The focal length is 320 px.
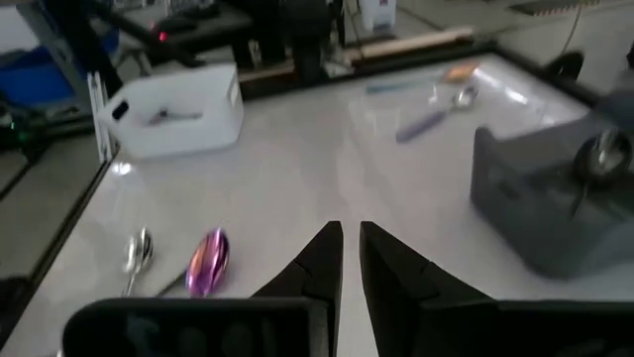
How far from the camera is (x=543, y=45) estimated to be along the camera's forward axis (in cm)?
244.5

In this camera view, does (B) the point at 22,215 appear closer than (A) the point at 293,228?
No

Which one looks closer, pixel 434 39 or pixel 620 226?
pixel 620 226

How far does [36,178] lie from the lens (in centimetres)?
205.5

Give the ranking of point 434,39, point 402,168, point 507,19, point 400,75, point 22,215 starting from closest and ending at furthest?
point 402,168 < point 400,75 < point 434,39 < point 22,215 < point 507,19

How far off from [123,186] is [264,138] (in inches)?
8.52

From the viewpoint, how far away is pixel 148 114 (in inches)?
21.89

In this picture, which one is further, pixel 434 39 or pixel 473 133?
pixel 434 39

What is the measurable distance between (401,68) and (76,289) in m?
0.61

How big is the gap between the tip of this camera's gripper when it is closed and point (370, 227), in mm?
11

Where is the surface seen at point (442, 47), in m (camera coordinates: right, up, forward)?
(0.253, 0.279, 0.667)

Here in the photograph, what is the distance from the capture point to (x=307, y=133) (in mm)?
506

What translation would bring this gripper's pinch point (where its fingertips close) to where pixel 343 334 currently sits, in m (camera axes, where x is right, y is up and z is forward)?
(0.008, -0.108, 0.154)

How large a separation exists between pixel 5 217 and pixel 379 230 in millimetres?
2452

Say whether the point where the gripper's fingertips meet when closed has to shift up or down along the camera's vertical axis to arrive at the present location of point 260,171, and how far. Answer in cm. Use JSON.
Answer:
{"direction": "up", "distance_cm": 3.2}

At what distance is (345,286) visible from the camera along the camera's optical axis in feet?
0.97

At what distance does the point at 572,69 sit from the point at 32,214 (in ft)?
7.84

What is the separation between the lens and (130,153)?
49.6 centimetres

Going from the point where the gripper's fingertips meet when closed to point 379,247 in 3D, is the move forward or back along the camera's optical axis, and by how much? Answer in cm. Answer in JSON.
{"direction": "back", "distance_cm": 2.5}

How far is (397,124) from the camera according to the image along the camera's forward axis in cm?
49.1

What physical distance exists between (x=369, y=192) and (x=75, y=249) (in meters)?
0.36

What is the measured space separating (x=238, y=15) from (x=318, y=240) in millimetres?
993

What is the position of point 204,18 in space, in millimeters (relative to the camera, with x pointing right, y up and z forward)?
(-331, 463, 910)

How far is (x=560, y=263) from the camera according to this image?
25.6cm

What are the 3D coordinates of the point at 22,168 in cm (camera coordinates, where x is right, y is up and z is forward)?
(-206.2, 8.9, 219.8)

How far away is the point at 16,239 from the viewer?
161.6 centimetres

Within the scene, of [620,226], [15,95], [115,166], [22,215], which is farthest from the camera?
[15,95]
